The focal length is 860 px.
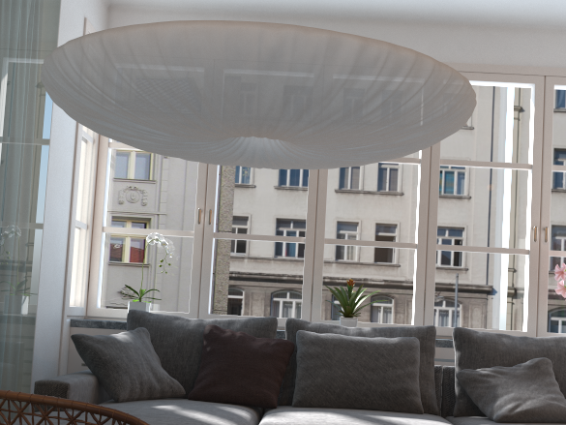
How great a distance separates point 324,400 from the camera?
14.0 ft

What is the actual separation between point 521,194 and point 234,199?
20691 millimetres

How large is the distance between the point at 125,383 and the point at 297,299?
56991mm

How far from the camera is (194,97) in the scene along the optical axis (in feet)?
8.12

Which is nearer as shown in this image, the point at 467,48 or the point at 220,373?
the point at 220,373

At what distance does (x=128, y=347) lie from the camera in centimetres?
426

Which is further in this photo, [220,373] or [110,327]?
[110,327]

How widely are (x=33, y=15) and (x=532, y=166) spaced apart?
3.03 m

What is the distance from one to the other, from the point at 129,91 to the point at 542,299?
346 cm

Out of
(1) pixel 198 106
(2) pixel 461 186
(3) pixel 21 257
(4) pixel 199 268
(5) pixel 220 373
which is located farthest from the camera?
(2) pixel 461 186

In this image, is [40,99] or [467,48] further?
[467,48]

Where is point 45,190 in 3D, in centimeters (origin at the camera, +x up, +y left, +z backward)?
(11, 121, -439)

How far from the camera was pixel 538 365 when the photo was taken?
437cm

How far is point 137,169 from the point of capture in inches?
2516

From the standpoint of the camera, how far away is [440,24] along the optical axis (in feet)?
17.8

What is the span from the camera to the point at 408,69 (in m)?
2.42

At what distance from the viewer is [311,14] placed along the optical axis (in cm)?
543

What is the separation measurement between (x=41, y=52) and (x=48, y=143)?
0.46 m

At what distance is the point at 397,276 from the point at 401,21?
178 feet

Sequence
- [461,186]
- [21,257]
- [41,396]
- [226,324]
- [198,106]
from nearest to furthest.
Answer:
[41,396] → [198,106] → [21,257] → [226,324] → [461,186]

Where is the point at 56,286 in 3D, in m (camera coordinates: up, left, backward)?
(-0.40, 1.22, -4.63)

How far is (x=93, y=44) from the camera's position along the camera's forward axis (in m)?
2.43

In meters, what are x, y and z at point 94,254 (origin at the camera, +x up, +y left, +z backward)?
(-0.26, 1.16, -5.29)
